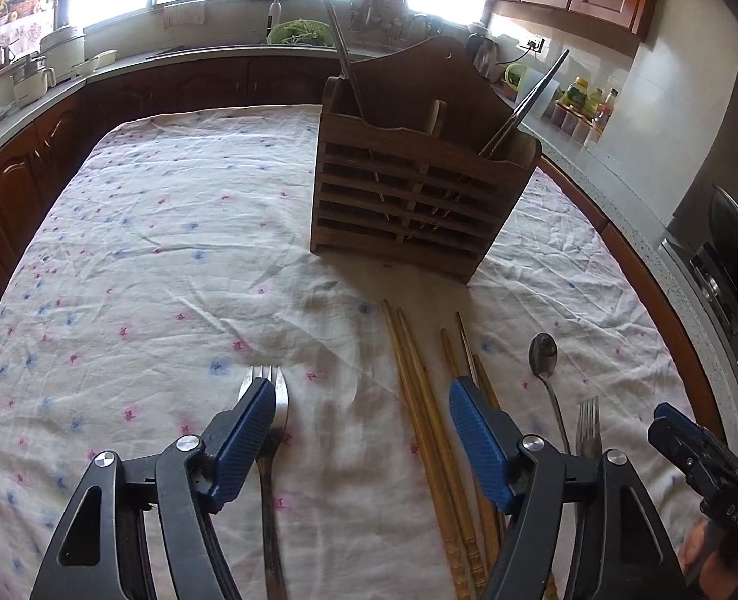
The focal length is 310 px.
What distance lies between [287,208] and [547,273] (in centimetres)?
28.3

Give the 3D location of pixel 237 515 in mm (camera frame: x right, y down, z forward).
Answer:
(-66, 111, 122)

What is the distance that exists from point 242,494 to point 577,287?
373 millimetres

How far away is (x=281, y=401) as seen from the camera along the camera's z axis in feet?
0.543

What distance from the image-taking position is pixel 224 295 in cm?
20.5

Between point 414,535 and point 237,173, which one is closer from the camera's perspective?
point 414,535

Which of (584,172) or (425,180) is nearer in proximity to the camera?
(425,180)

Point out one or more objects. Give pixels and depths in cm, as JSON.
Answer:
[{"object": "chopsticks", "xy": [417, 406], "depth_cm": 18.3}, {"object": "tablecloth", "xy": [172, 272], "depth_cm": 20.7}, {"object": "wooden holder", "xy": [416, 196], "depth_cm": 20.9}]

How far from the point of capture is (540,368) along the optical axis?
217 millimetres

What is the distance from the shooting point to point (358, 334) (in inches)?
8.28

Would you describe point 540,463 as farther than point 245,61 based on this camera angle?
No

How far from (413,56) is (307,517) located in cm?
30.5

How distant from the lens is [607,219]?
450 mm

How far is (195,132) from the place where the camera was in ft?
1.179

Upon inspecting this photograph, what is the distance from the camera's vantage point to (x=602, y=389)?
22.4 centimetres

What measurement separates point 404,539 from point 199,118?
0.553 m

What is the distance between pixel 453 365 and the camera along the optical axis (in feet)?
0.683

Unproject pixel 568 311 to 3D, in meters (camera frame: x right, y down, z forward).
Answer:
(0.206, 0.012, 0.276)
